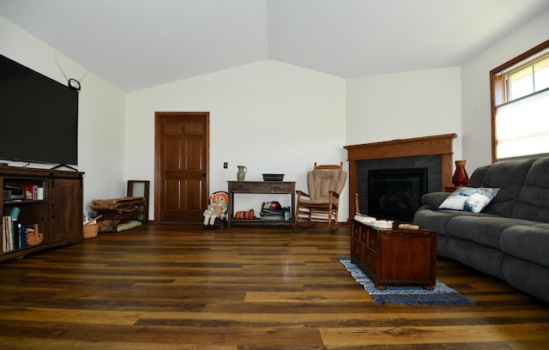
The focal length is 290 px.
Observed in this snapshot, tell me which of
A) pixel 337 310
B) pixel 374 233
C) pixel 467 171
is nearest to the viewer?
pixel 337 310

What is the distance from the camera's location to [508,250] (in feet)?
5.72

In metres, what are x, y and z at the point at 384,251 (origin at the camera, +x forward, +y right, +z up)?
(1.81, 0.70, -0.49)

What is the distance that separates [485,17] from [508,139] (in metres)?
1.38

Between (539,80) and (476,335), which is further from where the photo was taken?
(539,80)

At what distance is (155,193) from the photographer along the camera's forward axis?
496 cm

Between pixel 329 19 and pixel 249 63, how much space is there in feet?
6.24

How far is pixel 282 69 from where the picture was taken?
5070 millimetres

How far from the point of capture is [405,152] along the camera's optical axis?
169 inches

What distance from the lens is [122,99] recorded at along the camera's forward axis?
492 centimetres

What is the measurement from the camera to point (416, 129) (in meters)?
4.31

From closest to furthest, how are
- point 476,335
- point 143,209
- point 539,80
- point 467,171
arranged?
point 476,335 → point 539,80 → point 467,171 → point 143,209

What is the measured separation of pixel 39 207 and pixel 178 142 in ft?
8.27

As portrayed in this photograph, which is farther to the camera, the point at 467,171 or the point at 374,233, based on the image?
the point at 467,171

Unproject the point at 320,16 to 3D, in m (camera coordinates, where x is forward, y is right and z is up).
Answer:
(3.52, 0.56, 1.94)

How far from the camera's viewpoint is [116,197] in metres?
4.70

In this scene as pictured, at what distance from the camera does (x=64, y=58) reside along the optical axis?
3539 mm

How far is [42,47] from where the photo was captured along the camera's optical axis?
320 centimetres

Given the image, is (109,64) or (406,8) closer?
(406,8)

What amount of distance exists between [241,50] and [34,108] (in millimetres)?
2839

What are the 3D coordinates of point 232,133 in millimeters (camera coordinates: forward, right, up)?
(5023, -729, 729)

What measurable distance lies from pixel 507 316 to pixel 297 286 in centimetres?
111

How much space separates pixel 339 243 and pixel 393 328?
199 centimetres
